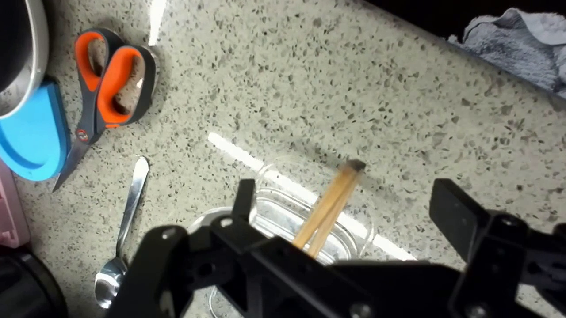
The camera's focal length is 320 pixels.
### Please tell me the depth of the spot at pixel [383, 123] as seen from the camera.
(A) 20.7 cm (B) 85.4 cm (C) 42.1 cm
A

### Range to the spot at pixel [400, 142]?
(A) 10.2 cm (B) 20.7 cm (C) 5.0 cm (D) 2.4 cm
B

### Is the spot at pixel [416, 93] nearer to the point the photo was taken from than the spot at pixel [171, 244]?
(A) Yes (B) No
B

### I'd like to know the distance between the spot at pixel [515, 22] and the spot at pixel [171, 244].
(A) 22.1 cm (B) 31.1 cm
B

